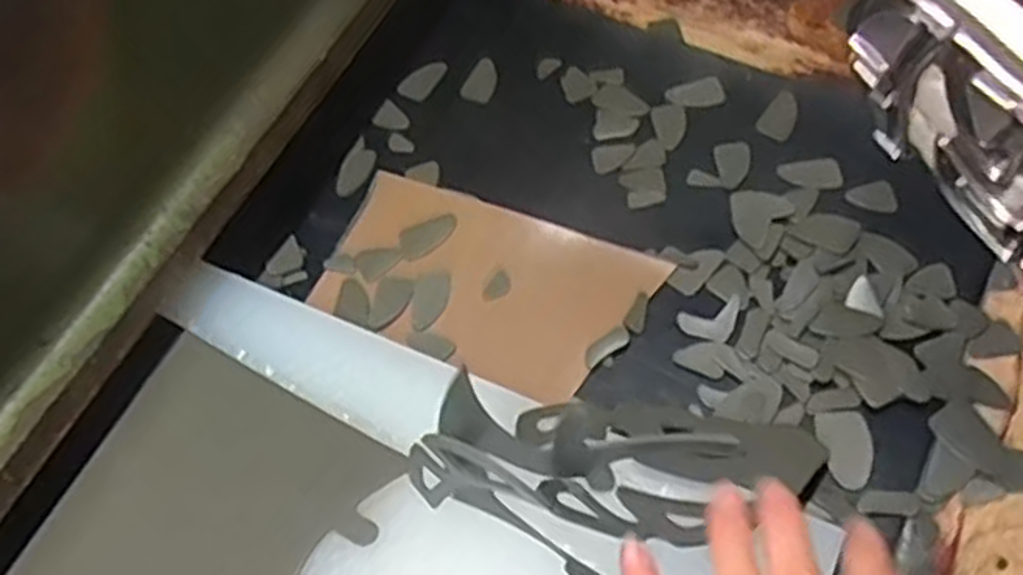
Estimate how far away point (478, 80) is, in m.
0.622
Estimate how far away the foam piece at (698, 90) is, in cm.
60.5
